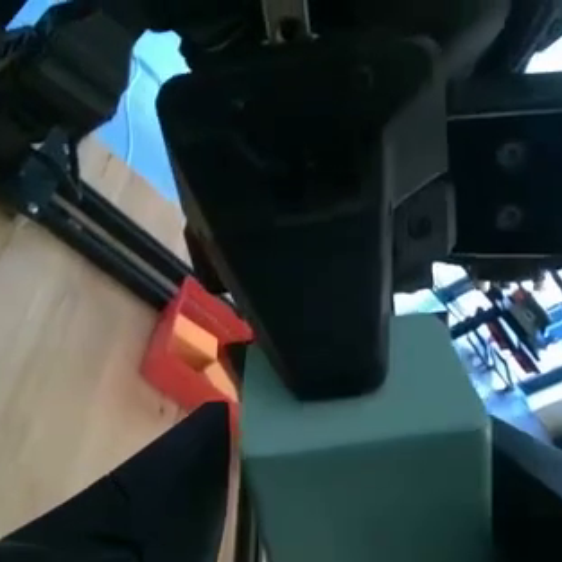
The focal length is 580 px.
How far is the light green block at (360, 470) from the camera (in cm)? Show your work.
Actual span ≈ 3.3 cm
Opposite edges: (246, 485), (489, 454)
Apparent span = √((489 − 246)² + (485 − 454)²) = 245 px
Depth = focal length × actual span / apparent span = 580 × 3.3 / 245 = 7.8 cm
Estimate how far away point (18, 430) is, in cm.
44.3
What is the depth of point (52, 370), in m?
0.493
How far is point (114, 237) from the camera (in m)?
0.621
